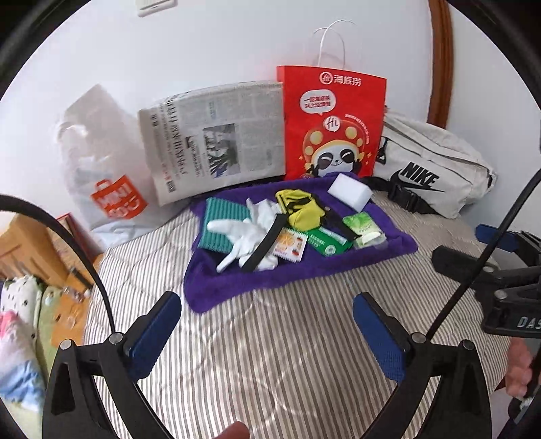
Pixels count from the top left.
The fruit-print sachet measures 46 millimetres across.
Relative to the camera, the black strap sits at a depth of 312 millimetres.
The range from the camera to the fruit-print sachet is 326 millimetres.
